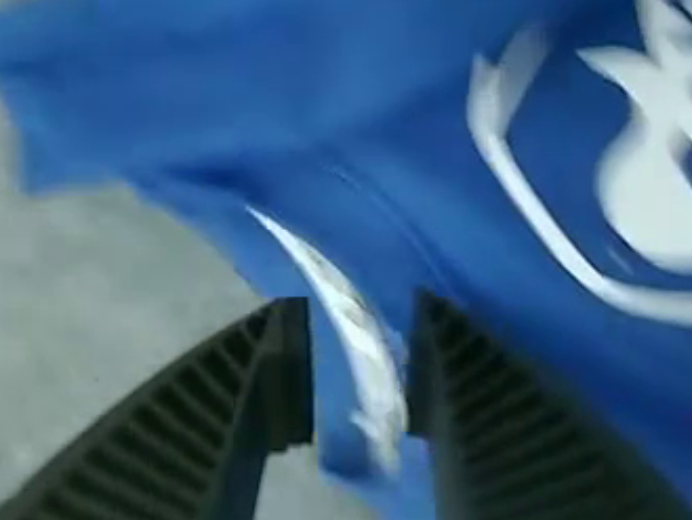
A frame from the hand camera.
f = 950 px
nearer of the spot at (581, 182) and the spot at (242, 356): the spot at (242, 356)
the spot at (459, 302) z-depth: 26 centimeters
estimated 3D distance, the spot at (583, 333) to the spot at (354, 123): 8 centimeters
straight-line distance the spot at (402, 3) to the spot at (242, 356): 17 centimeters
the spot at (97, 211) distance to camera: 29 centimeters
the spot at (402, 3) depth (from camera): 26 centimeters
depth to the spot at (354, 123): 27 centimeters
